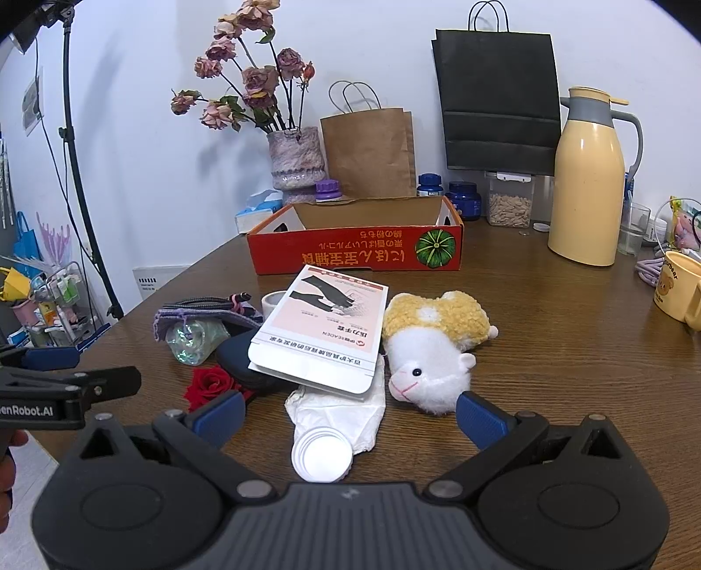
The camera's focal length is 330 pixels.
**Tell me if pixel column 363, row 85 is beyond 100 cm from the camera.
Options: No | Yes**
No

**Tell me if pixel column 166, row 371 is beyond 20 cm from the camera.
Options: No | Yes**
Yes

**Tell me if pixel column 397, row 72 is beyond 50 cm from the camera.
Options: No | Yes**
Yes

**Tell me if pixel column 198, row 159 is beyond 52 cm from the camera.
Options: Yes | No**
Yes

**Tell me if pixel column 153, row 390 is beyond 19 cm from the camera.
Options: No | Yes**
Yes

